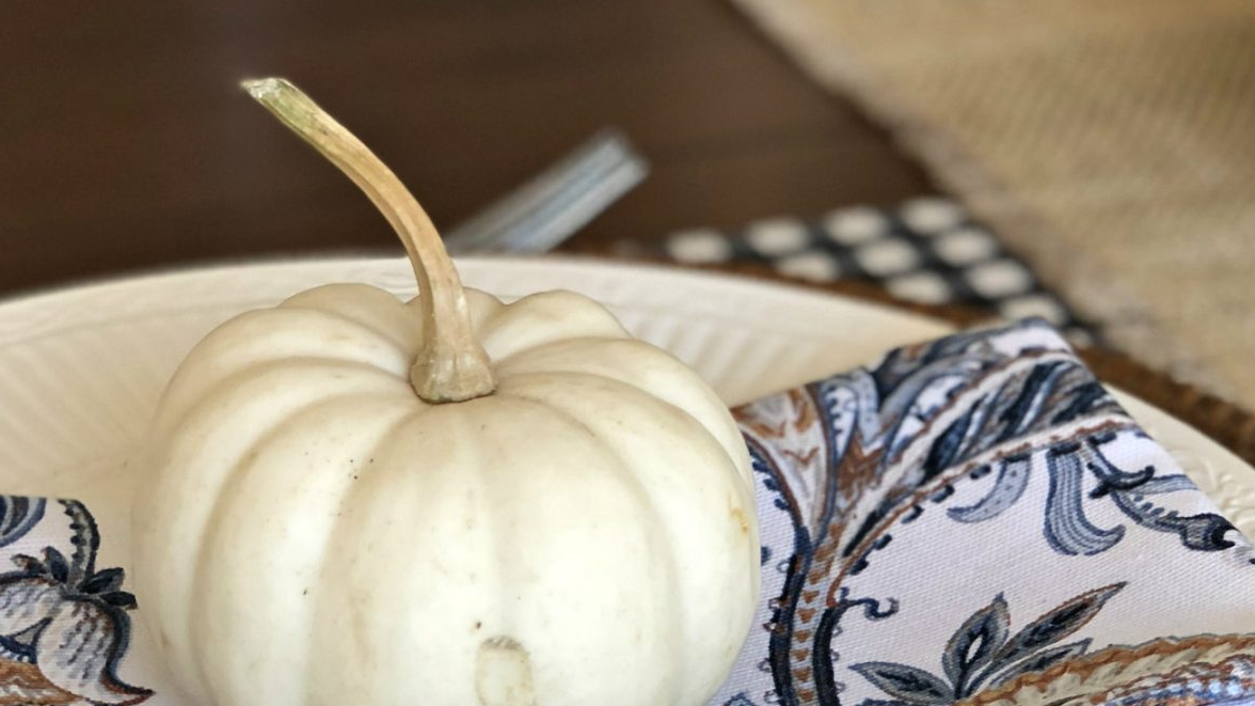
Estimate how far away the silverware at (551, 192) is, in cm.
71.1
